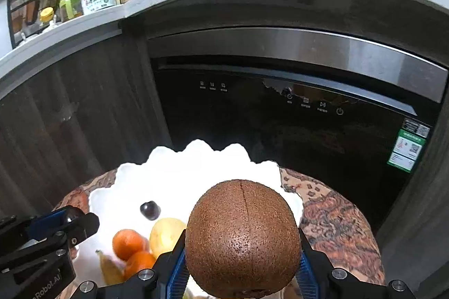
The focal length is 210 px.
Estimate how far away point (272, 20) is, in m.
0.248
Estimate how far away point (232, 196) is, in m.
0.096
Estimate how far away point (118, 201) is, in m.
0.276
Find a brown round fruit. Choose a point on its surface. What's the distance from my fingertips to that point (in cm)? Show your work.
Where the fingertips would meet: at (243, 235), depth ≈ 12.9 cm
Brown round fruit: at (241, 235), depth ≈ 8.2 cm
Ahead = object depth - fingertip depth = 8.2 - 12.9 = -4.7 cm
Right of the fingertips ≈ -0.1 cm
Down from the fingertips ≈ -1.3 cm
Straight-line distance = sqrt(ahead^2 + right^2 + down^2) = sqrt((-4.7)^2 + (-0.1)^2 + (-1.3)^2) = 4.9 cm
